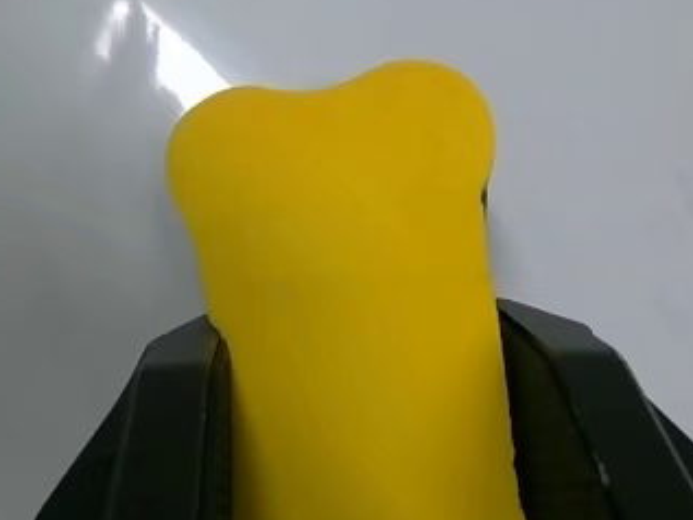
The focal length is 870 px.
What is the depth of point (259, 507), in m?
0.082
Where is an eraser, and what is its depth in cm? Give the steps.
Position in the image: (359, 390)
Edge pixels: (235, 411), (503, 382)
Apparent size = √((503 - 235)² + (411 - 382)²) = 270 px
True size ≈ 2.6 cm
Distance = focal length · true size / apparent size = 870 · 2.6 / 270 = 8.4 cm
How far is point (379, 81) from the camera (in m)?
0.095
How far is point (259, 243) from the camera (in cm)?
9.0
